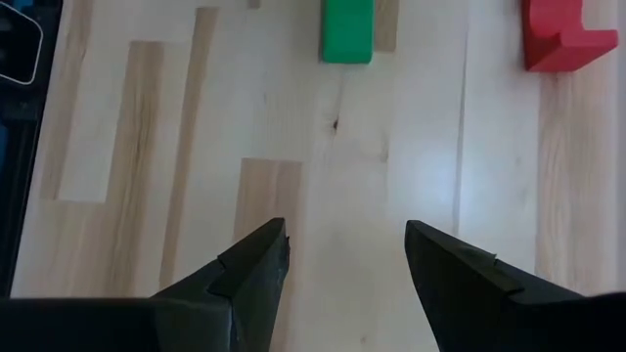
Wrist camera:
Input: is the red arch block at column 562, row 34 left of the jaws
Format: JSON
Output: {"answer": false}
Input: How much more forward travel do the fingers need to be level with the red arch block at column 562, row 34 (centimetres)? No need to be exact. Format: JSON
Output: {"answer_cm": 8}
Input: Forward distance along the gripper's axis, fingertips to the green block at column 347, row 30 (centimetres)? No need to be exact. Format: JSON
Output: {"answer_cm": 11}
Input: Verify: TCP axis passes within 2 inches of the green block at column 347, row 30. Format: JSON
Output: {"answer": false}
